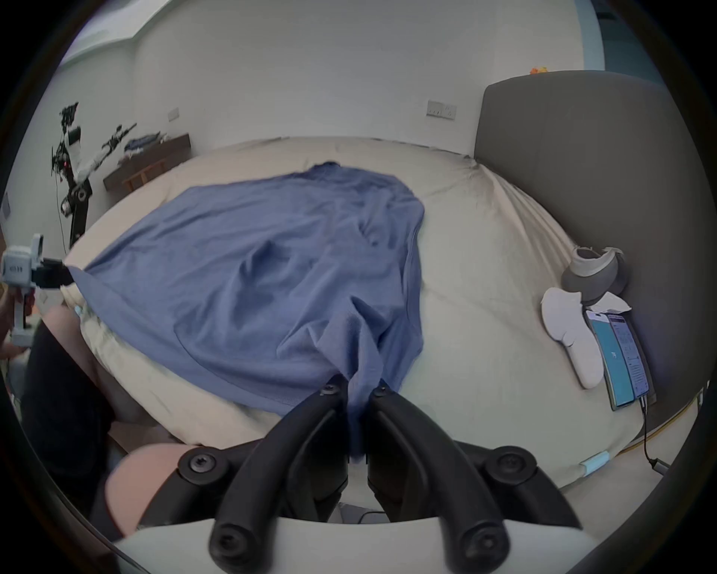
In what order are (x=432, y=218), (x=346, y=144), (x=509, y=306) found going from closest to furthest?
(x=509, y=306), (x=432, y=218), (x=346, y=144)

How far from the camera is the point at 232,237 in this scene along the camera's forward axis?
10.31 inches

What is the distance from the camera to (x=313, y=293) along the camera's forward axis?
0.599 feet

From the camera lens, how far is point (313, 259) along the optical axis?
22.5cm

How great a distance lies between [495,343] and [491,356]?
16 mm

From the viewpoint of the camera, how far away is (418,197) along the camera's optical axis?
0.390m

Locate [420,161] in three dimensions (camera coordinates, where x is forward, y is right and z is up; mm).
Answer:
(667, 226, 459)

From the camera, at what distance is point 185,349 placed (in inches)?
5.52

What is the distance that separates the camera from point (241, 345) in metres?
0.151

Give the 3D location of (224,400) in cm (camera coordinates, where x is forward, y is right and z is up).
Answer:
(12.3, -10.0, -8.5)

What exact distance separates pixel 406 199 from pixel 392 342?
281 millimetres

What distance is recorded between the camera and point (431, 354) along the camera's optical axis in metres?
0.165

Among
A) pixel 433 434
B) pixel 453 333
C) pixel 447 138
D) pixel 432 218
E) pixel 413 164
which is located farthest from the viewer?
pixel 447 138

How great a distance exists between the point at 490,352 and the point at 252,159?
973 millimetres

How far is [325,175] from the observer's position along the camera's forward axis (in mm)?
412

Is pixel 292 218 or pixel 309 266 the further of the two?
pixel 292 218

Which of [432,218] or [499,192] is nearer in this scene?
[432,218]

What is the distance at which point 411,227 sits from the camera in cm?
28.8

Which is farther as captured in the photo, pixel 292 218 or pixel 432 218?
pixel 432 218

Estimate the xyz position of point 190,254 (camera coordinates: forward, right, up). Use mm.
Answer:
(236, -238, 46)

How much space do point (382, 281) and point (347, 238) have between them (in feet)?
0.267

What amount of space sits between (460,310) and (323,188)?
322 millimetres

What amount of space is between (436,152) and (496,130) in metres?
0.343
